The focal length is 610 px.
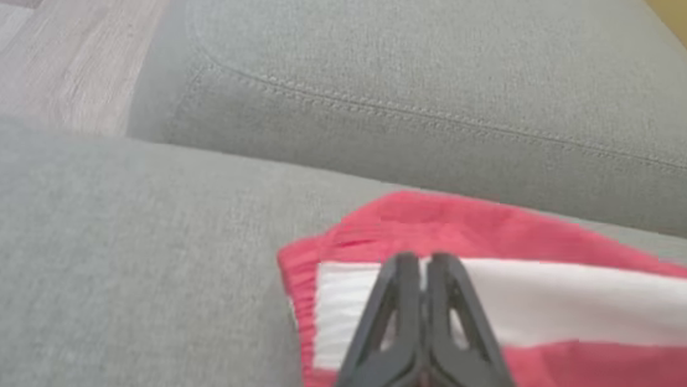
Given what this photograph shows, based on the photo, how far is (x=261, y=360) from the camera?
205 millimetres

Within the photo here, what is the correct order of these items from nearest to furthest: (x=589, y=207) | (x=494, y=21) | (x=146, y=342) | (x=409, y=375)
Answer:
1. (x=409, y=375)
2. (x=146, y=342)
3. (x=589, y=207)
4. (x=494, y=21)

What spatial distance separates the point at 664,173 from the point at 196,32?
1.259 feet

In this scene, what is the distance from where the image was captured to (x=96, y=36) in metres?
1.03

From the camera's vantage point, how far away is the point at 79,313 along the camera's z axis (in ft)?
0.68

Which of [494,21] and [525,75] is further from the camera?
[494,21]

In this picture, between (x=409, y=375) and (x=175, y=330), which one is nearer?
(x=409, y=375)

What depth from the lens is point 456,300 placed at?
0.09m

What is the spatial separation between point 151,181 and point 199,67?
188 mm

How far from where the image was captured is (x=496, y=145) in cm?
44.9

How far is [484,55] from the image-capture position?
48.2 centimetres

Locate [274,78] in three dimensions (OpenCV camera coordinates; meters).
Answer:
(-0.046, -0.079, 0.429)

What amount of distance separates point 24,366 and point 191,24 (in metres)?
0.33

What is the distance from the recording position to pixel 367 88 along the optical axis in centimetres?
43.7

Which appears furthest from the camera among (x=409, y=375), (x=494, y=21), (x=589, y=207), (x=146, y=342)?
(x=494, y=21)

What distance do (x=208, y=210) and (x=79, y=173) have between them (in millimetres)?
56

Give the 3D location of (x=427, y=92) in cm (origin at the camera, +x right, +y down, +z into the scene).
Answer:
(6.3, -7.5, 44.7)

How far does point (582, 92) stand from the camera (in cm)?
48.4

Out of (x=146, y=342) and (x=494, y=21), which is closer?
(x=146, y=342)

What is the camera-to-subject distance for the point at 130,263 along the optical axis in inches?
9.03

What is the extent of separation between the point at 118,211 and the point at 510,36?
37.2 cm

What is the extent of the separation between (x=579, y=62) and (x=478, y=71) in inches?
4.32

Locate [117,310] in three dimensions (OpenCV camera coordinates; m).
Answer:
(-0.075, 0.040, 0.211)
